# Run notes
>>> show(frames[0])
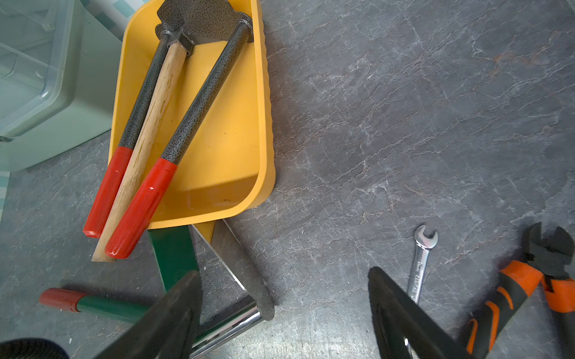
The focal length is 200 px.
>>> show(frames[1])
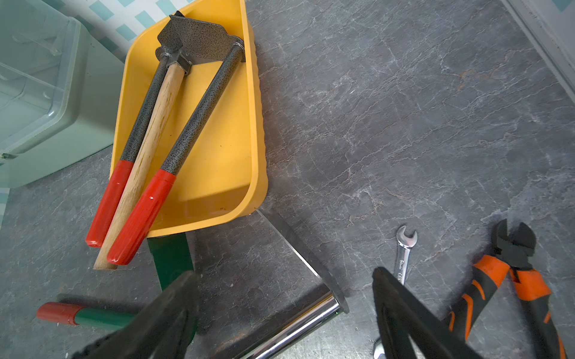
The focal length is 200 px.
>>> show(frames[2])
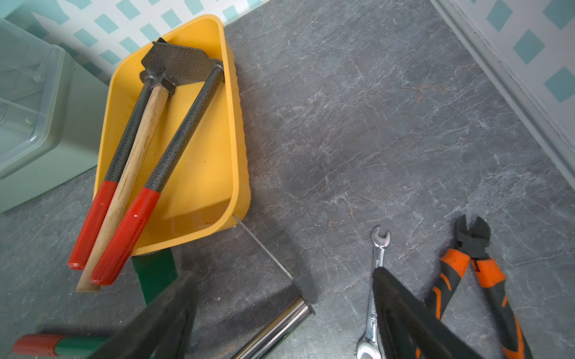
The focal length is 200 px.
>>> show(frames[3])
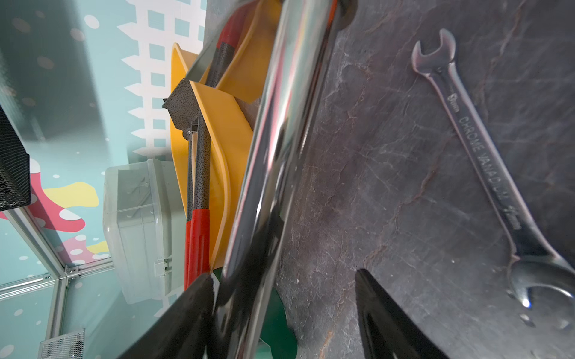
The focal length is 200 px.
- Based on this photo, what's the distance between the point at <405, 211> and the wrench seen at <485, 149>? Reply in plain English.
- Estimated: 53 millimeters.
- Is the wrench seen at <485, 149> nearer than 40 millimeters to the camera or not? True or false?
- False
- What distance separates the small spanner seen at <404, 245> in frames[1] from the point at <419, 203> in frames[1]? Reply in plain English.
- Around 49 millimeters, point to point.
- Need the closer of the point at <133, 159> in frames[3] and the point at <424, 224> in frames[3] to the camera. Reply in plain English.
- Pretty sure it's the point at <424, 224> in frames[3].
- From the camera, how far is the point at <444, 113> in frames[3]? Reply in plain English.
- Close to 113 millimeters.
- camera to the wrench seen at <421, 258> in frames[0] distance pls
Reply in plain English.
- 206 millimeters.
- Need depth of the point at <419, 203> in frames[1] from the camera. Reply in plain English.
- It's 231 millimeters away.
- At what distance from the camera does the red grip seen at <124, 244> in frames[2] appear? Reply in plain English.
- 243 millimeters, roughly.
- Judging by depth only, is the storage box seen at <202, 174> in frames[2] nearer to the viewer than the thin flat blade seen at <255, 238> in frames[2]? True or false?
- False
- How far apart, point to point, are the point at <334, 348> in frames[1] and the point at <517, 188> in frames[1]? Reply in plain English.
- It's about 249 millimeters.
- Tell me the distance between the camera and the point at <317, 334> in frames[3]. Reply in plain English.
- Around 219 millimeters.
